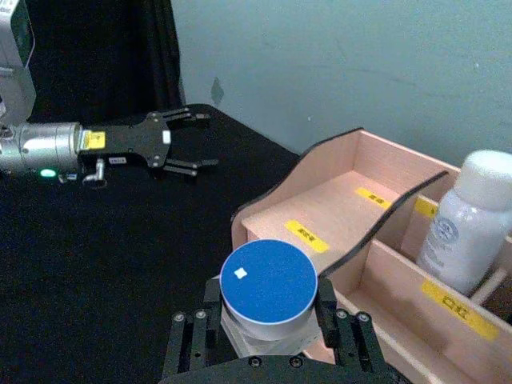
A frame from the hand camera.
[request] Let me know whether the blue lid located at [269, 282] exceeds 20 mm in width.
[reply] Yes.
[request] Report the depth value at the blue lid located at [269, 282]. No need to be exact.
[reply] The camera is separated from the blue lid located at [269, 282] by 149 mm.
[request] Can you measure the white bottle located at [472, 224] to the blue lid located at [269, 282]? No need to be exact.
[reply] The distance from the white bottle located at [472, 224] to the blue lid located at [269, 282] is 145 mm.
